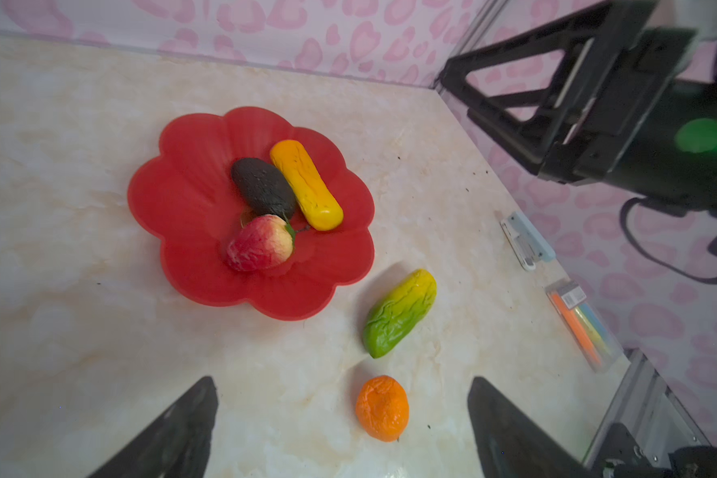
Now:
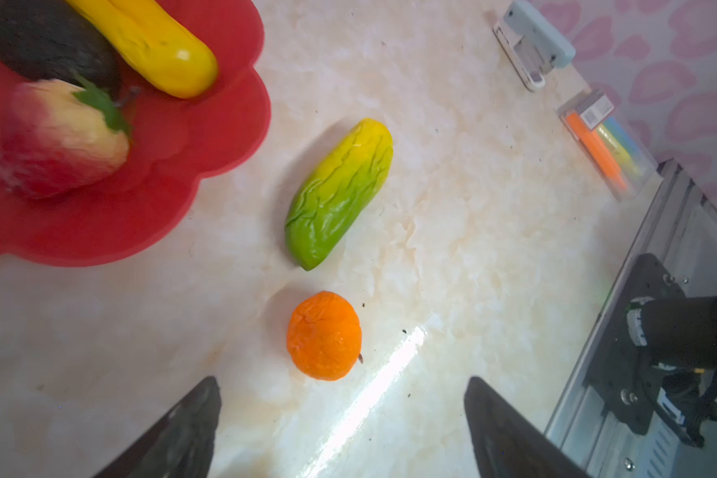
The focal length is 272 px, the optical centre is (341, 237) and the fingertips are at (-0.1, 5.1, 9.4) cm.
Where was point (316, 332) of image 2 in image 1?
[383, 401]
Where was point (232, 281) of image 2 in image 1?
[324, 352]
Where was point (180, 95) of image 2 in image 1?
[319, 229]
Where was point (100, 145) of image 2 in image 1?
[286, 253]
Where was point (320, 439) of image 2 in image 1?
out of view
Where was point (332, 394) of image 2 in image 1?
[375, 460]
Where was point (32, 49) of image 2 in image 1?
[267, 197]
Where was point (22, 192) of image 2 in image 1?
[236, 266]
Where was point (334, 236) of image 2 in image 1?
[396, 339]
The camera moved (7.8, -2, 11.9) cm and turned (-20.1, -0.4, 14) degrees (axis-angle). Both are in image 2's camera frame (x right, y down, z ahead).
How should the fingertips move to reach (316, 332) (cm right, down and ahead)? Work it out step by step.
In image 1: (383, 401)
Lens distortion: small
With the camera's turn undone = (383, 401) rotated by (20.1, 0.4, -14) degrees = (403, 278)
Shift in x = 403 − 316 = 87 px
Pixels from centre = 403 − 341 = 62 px
Depth = (focal length × move right − pixels from centre × move ahead) ÷ shift = (272 × 7.8 − 62 × 11.9) ÷ 87 = (2121.6 − 737.8) ÷ 87 = 1383.8 ÷ 87 = 15.9 cm
Right of the camera ≈ -1.5 cm
Down from the camera ≈ 5.2 cm
Offset = (right, down, depth) − fingertips = (-1.5, 5.2, 15.9) − (-0.1, 5.1, 9.4) = (-1.4, 0.1, 6.5) cm
Would the fingertips close on that exact spot? no
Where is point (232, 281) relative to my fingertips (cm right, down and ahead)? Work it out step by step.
In image 1: (324, 352)
Lens distortion: small
With the camera's turn undone = (324, 352) rotated by (20.1, 0.4, -14) degrees = (342, 252)
Shift in x = 342 − 232 = 110 px
Pixels from centre = 342 − 341 = 1 px
Depth = (focal length × move right − pixels from centre × move ahead) ÷ shift = (272 × 7.8 − 1 × 11.9) ÷ 110 = (2121.6 − 11.9) ÷ 110 = 2109.7 ÷ 110 = 19.2 cm
Right of the camera = (x − centre x) × depth ÷ focal length = (232 − 341) × 19.2 ÷ 272 = -7.7 cm
Down from the camera = (y − centre y) × depth ÷ focal length = (281 − 237) × 19.2 ÷ 272 = 3.1 cm
Offset = (right, down, depth) − fingertips = (-7.7, 3.1, 19.2) − (-0.1, 5.1, 9.4) = (-7.6, -2.0, 9.8) cm
Would the fingertips close on that exact spot? no
